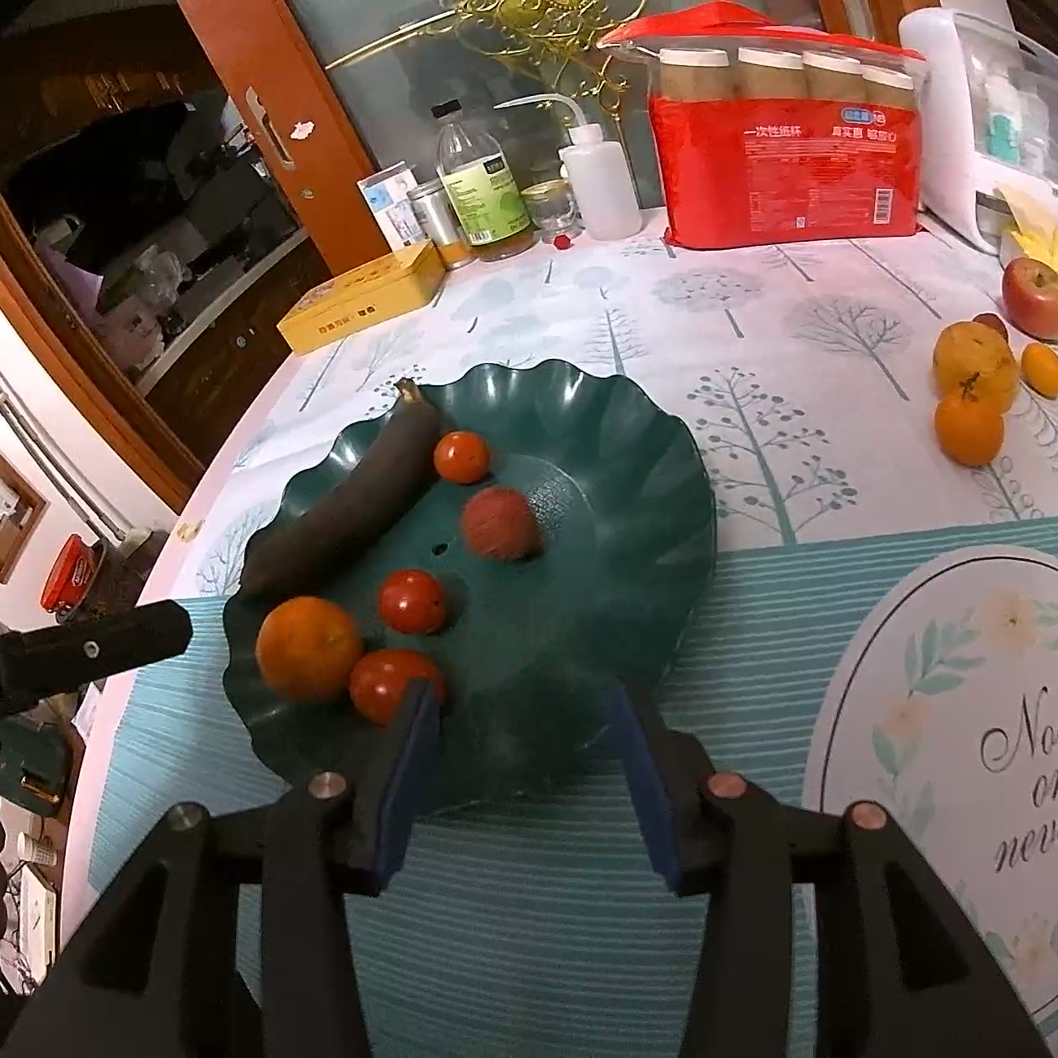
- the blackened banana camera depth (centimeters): 23.7
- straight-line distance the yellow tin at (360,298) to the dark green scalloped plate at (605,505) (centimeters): 39.4
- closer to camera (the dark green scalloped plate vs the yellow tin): dark green scalloped plate
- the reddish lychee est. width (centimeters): 3.0
